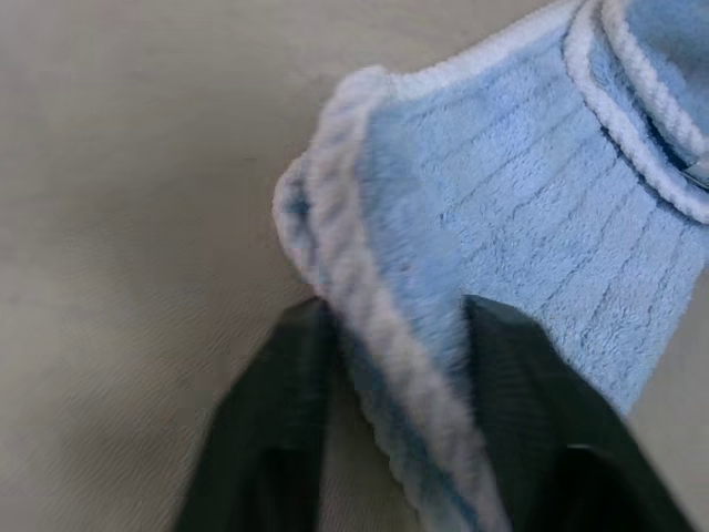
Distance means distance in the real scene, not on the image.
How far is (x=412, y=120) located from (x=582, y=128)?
64 mm

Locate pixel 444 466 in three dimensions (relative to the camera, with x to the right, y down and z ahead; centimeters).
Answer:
(1.7, 3.8, 8.4)

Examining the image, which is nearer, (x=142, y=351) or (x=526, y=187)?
(x=142, y=351)

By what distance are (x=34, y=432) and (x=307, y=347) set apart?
5.1 centimetres

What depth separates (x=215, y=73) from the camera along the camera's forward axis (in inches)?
4.44

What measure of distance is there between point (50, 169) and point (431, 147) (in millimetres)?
89

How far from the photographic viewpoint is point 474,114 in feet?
0.418

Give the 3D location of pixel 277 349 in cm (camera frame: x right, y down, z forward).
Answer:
(-1.4, 1.5, 8.0)

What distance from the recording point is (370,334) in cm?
8.3

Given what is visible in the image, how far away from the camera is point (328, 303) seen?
88mm

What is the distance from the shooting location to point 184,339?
91 mm

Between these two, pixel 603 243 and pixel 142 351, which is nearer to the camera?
pixel 142 351

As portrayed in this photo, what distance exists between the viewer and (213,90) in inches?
4.38

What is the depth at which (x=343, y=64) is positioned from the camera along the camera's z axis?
4.88 inches

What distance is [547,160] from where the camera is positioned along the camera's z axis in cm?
13.0

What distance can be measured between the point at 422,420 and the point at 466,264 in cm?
3.9

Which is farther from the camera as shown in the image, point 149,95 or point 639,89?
point 639,89

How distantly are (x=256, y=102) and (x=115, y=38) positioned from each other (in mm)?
36

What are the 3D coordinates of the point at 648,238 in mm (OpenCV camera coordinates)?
(96, -9, 141)

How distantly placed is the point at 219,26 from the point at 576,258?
0.387 feet

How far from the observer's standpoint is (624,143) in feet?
0.478
